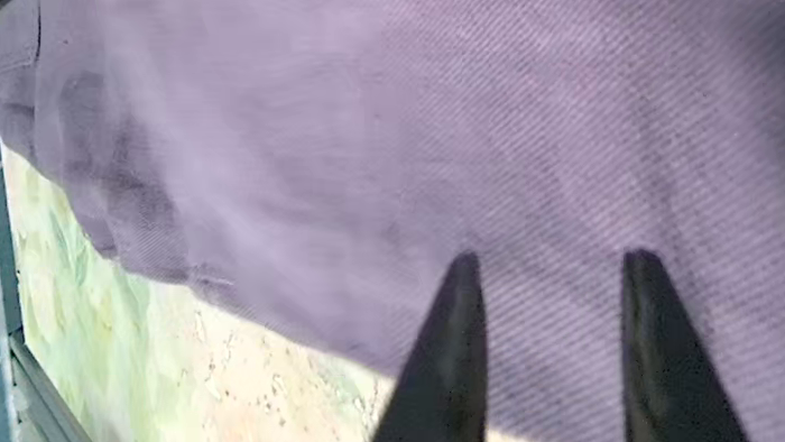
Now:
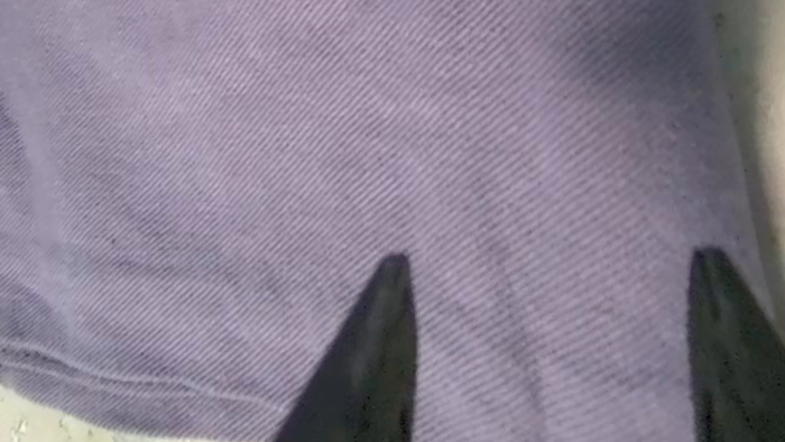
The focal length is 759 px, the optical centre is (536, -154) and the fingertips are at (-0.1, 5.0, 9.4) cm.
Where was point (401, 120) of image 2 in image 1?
[556, 51]
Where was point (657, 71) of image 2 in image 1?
out of view
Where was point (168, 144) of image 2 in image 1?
[315, 84]
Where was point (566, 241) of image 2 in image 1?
[749, 171]
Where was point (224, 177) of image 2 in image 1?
[365, 119]
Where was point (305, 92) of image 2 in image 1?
[460, 26]
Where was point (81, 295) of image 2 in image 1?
[241, 229]
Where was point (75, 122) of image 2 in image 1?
[233, 64]
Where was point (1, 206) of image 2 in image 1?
[192, 137]
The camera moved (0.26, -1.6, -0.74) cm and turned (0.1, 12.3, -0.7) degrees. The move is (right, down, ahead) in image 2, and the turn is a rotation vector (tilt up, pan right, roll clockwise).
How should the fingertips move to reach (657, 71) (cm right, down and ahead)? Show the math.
In image 1: out of view, so can't triangulate
Depth by eye ~ 12.2 cm
Right of the camera ~ 1.9 cm
Down from the camera ~ 3.4 cm
Offset = (right, down, depth) - fingertips = (1.9, 3.4, 12.2) - (-0.1, 5.0, 9.4) = (2.0, -1.6, 2.8) cm
Between the fingers? no
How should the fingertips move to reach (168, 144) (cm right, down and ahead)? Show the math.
In image 1: (315, 84)
Lens distortion: small, but non-square pixels can throw off triangulation
Depth by eye ~ 18.8 cm
Right of the camera ~ -9.1 cm
Down from the camera ~ 6.9 cm
Offset = (right, down, depth) - fingertips = (-9.1, 6.9, 18.8) - (-0.1, 5.0, 9.4) = (-9.0, 1.9, 9.4) cm
Between the fingers? no
